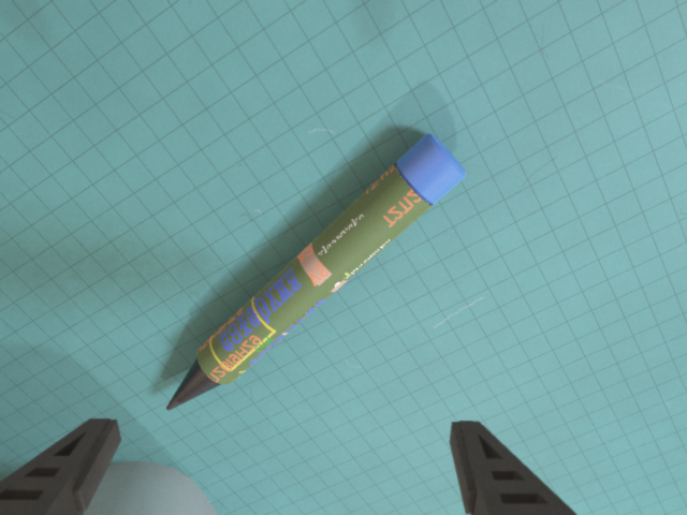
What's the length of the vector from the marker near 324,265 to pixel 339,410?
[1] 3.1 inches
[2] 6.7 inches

[1]

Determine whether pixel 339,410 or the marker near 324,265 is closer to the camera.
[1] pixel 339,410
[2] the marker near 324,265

[2]

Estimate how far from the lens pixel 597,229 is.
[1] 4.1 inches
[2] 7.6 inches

[2]

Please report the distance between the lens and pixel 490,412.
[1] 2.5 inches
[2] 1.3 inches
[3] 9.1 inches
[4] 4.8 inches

[3]

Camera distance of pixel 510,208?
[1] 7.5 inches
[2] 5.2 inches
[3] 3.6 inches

[1]

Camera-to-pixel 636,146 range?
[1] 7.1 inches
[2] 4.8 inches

[1]

